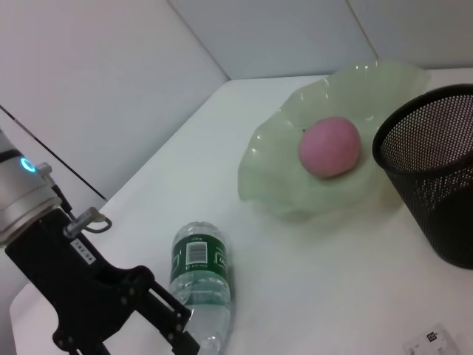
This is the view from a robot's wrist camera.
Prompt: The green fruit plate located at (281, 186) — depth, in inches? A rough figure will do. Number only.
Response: 20

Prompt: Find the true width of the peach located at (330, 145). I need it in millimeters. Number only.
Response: 66

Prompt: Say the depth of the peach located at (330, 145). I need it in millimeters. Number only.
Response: 451

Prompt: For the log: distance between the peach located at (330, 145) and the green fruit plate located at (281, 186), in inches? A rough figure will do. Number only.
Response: 3

